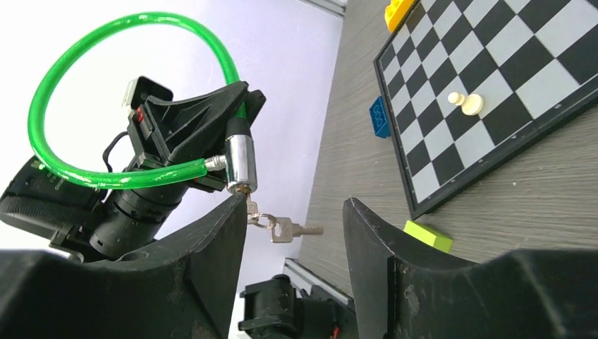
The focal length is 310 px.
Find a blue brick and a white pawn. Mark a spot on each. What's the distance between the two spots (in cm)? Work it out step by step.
Blue brick: pixel (376, 109), depth ≈ 49.0 cm
White pawn: pixel (470, 102), depth ≈ 29.8 cm
Difference across the image ≈ 5.4 cm
Depth difference = 49.0 − 29.8 = 19.2 cm
Straight-line distance = √(difference across the image² + depth difference²) = √(5.4² + 19.2²) = 19.9 cm
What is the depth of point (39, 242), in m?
0.618
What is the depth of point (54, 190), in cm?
25.2
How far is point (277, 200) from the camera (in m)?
0.799
